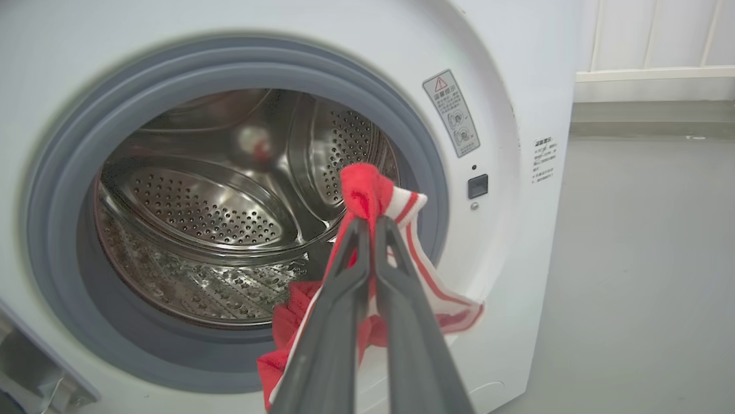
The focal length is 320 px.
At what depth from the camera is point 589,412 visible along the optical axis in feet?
1.761

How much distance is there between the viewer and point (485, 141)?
0.993 ft

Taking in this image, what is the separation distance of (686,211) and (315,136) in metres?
1.089

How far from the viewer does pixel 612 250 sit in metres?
0.840

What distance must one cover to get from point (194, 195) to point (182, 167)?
0.057 m

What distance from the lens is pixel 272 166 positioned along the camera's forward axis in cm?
62.6

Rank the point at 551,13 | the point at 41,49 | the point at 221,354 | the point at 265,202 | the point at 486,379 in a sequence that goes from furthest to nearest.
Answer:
the point at 265,202 > the point at 486,379 > the point at 221,354 > the point at 551,13 > the point at 41,49

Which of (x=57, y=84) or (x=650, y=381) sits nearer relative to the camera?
(x=57, y=84)

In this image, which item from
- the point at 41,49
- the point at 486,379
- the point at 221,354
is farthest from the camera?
the point at 486,379

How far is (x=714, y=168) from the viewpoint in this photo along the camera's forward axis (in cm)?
104.1

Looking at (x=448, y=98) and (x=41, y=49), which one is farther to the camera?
(x=448, y=98)

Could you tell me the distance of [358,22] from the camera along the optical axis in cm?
22.2

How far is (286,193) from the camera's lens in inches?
25.88

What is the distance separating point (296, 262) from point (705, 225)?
1.101m

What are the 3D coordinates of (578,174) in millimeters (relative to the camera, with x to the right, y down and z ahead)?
(790, -123, 1180)

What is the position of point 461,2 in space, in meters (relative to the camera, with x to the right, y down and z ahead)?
(0.065, -0.141, 0.220)

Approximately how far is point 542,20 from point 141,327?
1.443 ft

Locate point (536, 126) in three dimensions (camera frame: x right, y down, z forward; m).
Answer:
(0.154, -0.073, 0.290)

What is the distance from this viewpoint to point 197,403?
0.340 m

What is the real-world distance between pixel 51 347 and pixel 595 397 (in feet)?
2.505

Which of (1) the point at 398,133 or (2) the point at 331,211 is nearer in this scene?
(1) the point at 398,133

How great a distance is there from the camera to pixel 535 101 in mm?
276

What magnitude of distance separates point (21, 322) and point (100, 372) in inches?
3.08
